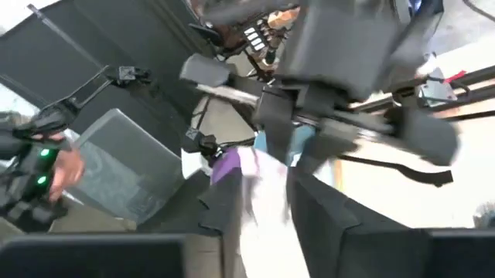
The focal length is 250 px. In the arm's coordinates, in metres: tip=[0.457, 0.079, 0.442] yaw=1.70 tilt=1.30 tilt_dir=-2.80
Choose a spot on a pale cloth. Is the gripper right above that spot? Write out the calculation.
Pale cloth: pixel (259, 196)
Where the gripper would land: below the picture
Gap right in the picture ≈ -0.011 m
Gap up in the picture ≈ 0.000 m
Picture right, in the arm's axes = (cos(yaw), sin(yaw)) = (cos(1.70), sin(1.70)) = (-0.129, 0.992)
Picture up, in the arm's axes = (-sin(yaw), cos(yaw)) = (-0.992, -0.129)
Move = gap right × picture right + gap up × picture up = -0.011 × (-0.129, 0.992) + 0.000 × (-0.992, -0.129) = (0.001, -0.011) m
Target = tip + move = (0.457, 0.079) + (0.001, -0.011) = (0.458, 0.068) m
Distance to move = √(0.001² + (-0.011)²) = 0.011 m
Lined up (within 0.02 m)? 0.011 < 0.02, so yes
